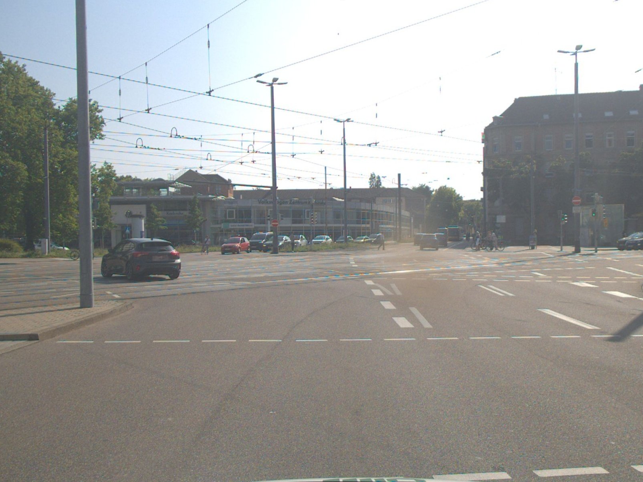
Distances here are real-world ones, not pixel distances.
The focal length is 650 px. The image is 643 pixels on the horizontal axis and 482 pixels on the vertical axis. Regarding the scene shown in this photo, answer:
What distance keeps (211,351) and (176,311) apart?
4.91 metres

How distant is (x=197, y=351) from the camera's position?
886cm

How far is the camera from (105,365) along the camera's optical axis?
7.77 metres

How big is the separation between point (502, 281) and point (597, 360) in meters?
13.4

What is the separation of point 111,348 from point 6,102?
60.6 m

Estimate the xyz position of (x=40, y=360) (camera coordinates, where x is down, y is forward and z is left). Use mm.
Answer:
(1401, 8056, 3433)

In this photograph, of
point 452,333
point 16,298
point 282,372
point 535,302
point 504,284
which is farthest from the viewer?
point 504,284

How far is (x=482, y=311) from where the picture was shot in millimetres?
13570

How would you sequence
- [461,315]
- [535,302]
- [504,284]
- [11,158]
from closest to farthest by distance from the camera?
[461,315] → [535,302] → [504,284] → [11,158]

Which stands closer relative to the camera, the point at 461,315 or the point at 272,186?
the point at 461,315

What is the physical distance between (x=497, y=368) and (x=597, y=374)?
1.13 metres

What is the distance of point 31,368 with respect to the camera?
24.9 feet

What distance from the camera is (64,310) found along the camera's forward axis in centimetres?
1253

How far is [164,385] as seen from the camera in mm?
6725

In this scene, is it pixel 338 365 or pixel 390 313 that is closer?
pixel 338 365

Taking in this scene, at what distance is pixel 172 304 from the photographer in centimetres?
1464

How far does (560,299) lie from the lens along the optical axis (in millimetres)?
16169

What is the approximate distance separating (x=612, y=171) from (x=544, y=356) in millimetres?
74665

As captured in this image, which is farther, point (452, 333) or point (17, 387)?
point (452, 333)

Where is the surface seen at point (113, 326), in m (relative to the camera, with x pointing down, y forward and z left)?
(1.38, 11.10, 3.52)

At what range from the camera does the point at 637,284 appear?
2037 centimetres

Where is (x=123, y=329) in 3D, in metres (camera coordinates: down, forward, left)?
(1.40, 10.80, 3.26)

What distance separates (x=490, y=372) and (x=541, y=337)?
3051mm
